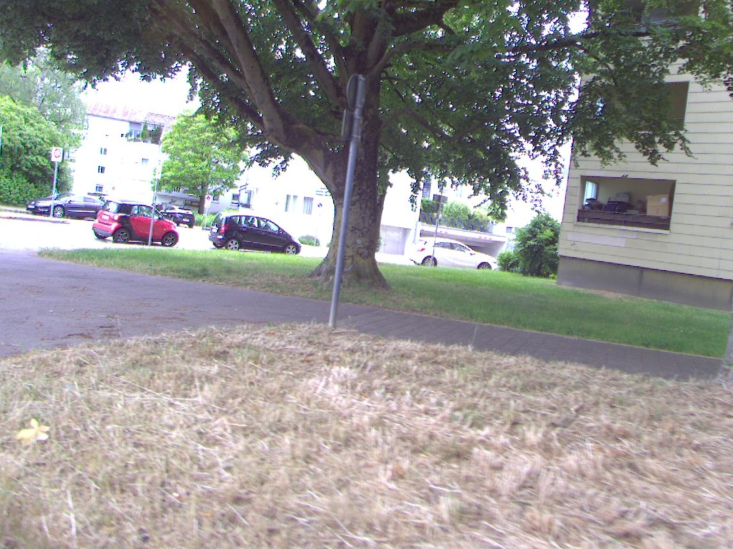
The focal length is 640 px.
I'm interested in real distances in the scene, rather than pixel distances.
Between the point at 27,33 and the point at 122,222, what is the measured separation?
12.6 meters

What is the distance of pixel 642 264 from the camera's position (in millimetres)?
17544

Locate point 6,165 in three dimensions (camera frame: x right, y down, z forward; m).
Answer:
(-20.39, -6.01, 37.39)

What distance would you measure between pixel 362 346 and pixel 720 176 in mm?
13740

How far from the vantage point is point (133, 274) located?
1235 cm

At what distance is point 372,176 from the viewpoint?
12.8 meters

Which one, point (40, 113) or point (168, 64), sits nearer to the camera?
point (168, 64)

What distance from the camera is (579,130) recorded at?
51.7 ft

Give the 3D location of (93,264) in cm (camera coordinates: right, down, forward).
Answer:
(-551, -20, 1333)

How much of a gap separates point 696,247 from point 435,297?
27.8ft

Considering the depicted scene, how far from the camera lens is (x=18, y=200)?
1494 inches

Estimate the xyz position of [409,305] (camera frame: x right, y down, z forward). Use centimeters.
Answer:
(75, 50, 1099)

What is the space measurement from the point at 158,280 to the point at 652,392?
9.04 m

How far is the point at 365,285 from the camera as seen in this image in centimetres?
1222

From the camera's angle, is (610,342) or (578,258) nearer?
(610,342)

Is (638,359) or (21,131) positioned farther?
(21,131)

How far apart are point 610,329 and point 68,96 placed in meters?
42.6

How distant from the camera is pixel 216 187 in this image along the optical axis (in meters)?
74.0

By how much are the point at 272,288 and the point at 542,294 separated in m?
7.50

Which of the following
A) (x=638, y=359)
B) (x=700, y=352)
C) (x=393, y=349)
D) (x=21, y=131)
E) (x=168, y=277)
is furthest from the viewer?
(x=21, y=131)

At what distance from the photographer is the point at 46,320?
287 inches

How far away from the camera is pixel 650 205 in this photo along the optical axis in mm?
17660

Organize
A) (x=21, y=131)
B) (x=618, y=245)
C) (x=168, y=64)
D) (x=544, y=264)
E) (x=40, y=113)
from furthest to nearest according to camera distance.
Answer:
(x=40, y=113) → (x=21, y=131) → (x=544, y=264) → (x=618, y=245) → (x=168, y=64)
